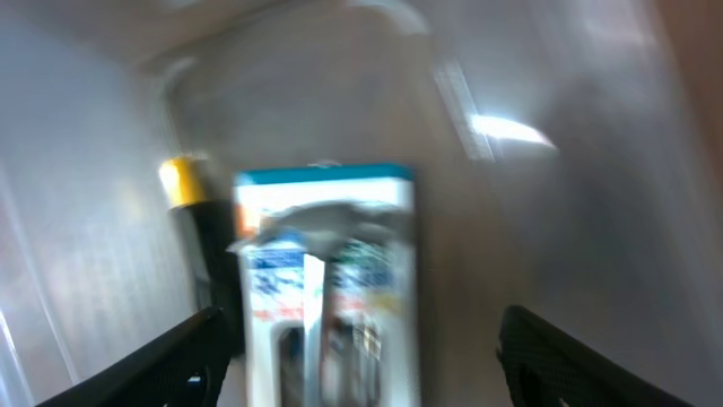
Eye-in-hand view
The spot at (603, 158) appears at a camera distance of 19.2 centimetres.
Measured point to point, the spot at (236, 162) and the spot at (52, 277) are 10.9 centimetres apart.
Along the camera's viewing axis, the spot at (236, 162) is 18.6 centimetres out.
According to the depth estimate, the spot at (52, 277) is 18.2 centimetres from the camera.
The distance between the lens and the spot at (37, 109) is 18.3 centimetres.
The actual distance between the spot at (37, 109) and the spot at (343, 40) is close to 15.9 centimetres.
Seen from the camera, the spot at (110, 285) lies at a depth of 18.3 centimetres.
